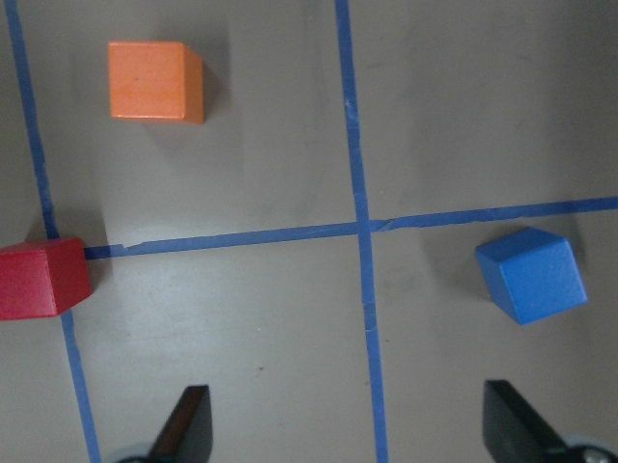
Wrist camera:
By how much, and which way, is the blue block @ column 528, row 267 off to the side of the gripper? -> right by 135 mm
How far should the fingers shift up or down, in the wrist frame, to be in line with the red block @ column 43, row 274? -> up by 11 mm
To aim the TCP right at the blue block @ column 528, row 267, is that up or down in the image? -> up
